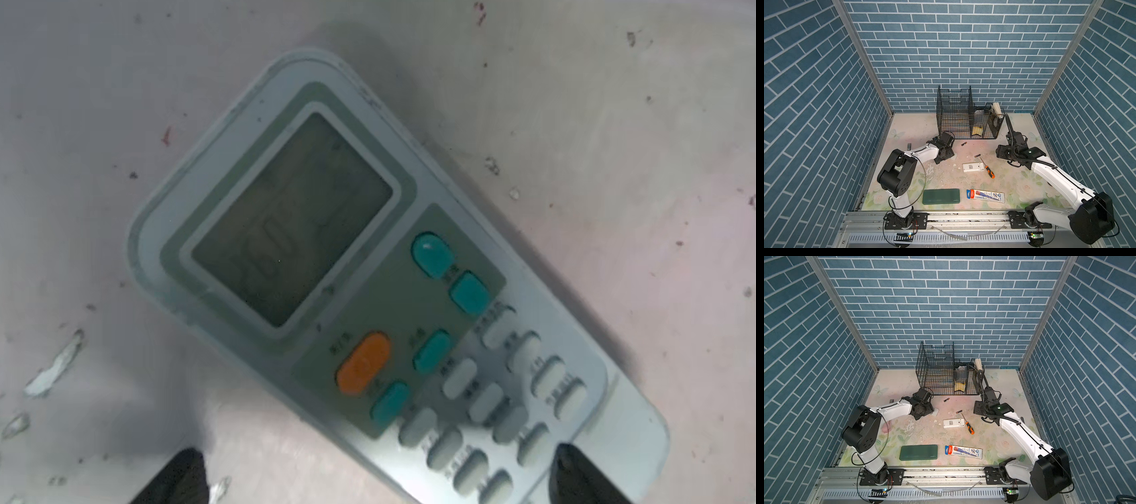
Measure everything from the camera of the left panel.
the grey remote at x=359, y=281 sideways distance from gripper - Left 0.002 m
Vertical end effector aim correction toward the grey remote at x=359, y=281 (wrist cam) - Up
